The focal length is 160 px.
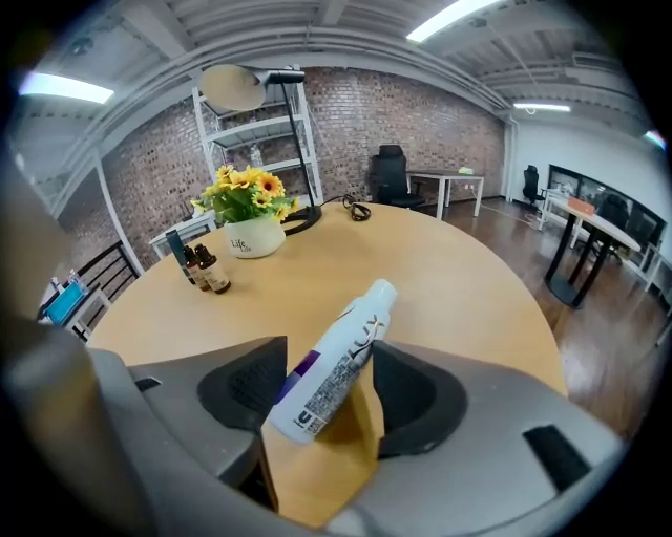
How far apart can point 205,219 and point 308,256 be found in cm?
158.3

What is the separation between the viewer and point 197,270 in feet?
0.709

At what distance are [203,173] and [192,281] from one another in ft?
7.552

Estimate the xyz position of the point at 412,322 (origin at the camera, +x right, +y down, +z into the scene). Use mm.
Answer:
(79, 59, 141)

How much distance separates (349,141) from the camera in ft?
6.225

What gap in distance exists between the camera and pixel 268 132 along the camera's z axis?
140.6cm

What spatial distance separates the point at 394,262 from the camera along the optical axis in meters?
0.228

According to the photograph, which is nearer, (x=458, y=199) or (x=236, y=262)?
(x=236, y=262)

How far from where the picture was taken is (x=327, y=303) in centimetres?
18.2

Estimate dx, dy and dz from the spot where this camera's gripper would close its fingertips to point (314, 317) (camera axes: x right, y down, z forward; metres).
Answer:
(-0.012, 0.007, 0.061)

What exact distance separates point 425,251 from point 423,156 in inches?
121.30

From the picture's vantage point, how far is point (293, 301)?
0.629ft

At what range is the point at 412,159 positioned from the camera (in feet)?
7.317

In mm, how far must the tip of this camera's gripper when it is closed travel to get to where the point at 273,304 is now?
109

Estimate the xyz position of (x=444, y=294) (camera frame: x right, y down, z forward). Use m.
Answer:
(0.132, 0.037, 0.161)

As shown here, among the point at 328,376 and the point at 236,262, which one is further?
the point at 236,262

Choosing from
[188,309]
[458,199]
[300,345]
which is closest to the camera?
[300,345]

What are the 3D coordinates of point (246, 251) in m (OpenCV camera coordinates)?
(-0.173, -0.024, 0.296)

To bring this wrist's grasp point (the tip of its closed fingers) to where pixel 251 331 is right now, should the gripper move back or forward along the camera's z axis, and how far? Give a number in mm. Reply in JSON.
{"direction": "forward", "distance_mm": 52}

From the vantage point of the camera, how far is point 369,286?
0.194 metres

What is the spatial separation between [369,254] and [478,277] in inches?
6.58

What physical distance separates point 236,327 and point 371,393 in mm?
160

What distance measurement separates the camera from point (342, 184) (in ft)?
7.153

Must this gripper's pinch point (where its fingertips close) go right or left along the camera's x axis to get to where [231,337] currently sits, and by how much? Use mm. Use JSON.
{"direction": "left", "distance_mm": 108}

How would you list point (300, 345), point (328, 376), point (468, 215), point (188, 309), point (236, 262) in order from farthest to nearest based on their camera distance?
point (468, 215) → point (236, 262) → point (188, 309) → point (300, 345) → point (328, 376)

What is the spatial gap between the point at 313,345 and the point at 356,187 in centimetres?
247.6

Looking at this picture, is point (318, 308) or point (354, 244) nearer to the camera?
point (318, 308)
